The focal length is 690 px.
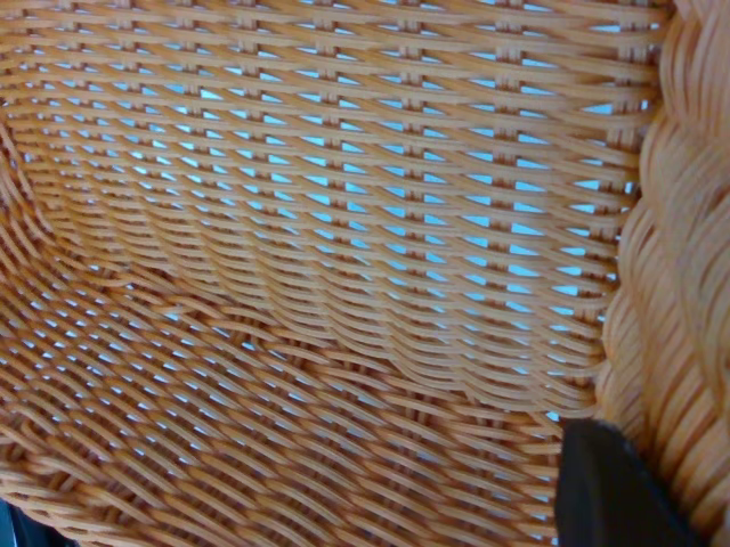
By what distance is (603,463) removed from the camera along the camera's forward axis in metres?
0.105

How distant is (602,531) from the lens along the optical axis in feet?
0.294

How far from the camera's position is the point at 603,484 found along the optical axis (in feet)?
0.328

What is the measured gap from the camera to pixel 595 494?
0.099 metres
